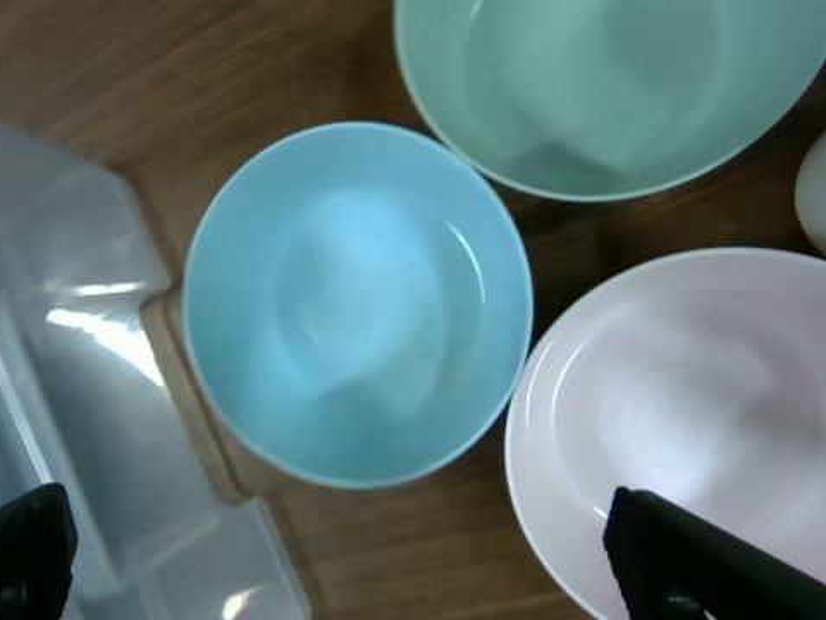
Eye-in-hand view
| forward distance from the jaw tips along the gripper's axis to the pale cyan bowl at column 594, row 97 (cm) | 15 |
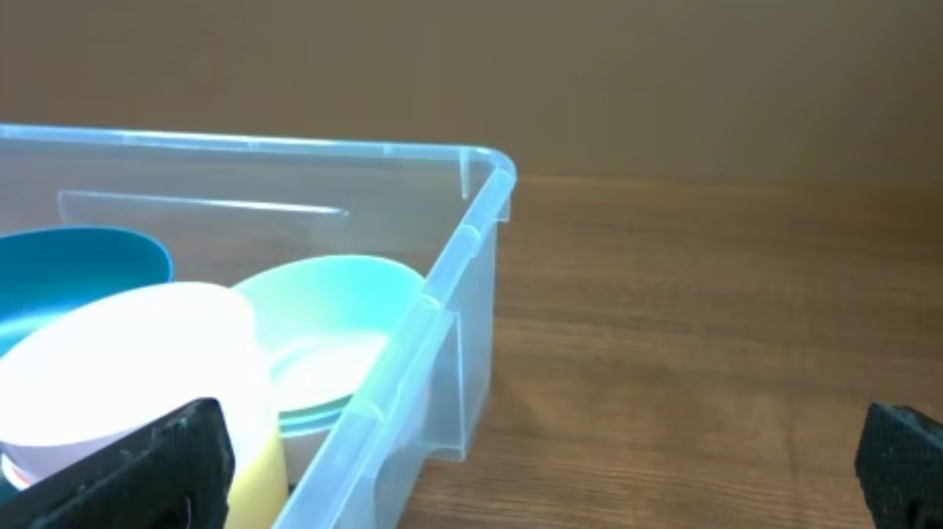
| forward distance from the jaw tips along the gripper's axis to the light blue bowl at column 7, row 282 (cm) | 25 |
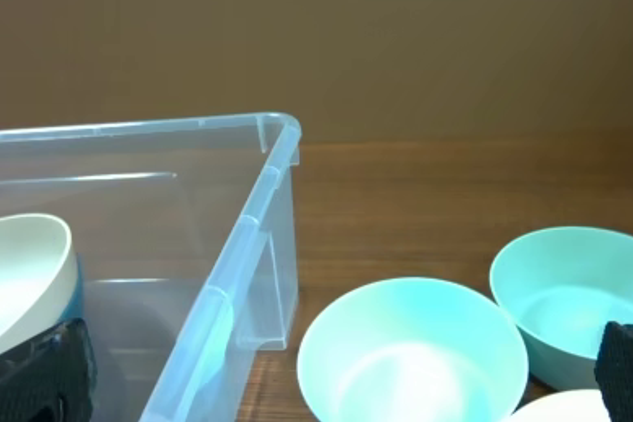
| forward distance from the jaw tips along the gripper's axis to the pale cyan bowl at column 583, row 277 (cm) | 23 |
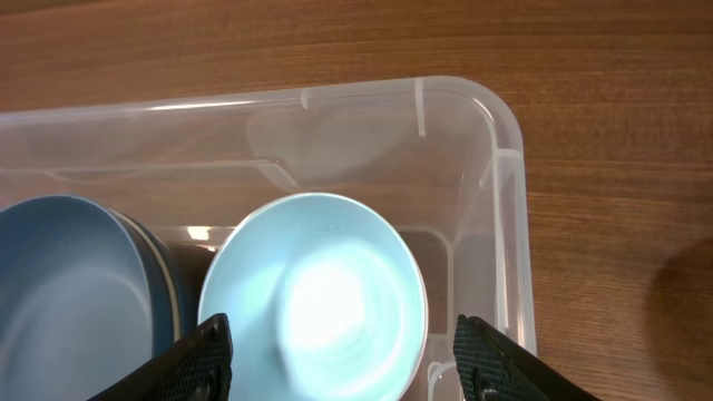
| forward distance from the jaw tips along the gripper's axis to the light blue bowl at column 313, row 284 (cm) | 11 |
